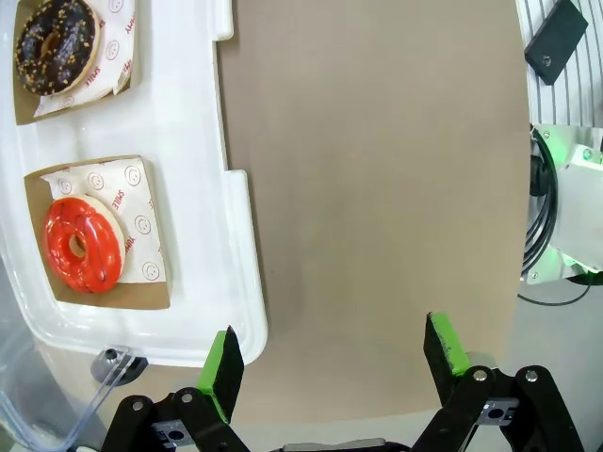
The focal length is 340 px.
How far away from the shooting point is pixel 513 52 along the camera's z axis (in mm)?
228

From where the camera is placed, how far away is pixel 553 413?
0.07 meters

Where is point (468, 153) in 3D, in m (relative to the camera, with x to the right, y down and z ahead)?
(0.142, -0.065, 0.260)

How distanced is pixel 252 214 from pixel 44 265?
21.7 centimetres

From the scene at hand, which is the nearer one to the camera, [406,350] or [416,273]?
[416,273]

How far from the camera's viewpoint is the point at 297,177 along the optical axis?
27.1cm

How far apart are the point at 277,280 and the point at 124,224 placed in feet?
0.48

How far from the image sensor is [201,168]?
26.0 centimetres

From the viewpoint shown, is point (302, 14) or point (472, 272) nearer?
point (302, 14)

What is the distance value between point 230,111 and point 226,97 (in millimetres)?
12

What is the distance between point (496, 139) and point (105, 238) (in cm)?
34.3

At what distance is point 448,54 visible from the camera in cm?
23.4

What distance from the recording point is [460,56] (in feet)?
0.77

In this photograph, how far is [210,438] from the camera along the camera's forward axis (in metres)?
0.07

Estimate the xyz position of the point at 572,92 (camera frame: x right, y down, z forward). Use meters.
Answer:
(0.401, -0.204, 0.358)

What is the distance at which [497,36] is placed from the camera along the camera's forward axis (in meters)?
0.23

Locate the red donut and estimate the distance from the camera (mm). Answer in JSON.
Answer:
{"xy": [83, 245], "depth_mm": 267}

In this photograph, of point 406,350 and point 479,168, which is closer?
point 479,168
